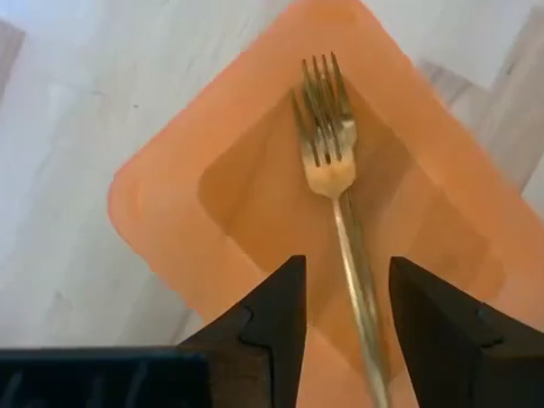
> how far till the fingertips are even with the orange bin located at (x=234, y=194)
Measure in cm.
10.0 centimetres
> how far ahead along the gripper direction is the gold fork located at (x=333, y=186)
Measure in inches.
3.7 inches
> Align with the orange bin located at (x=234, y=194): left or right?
Left
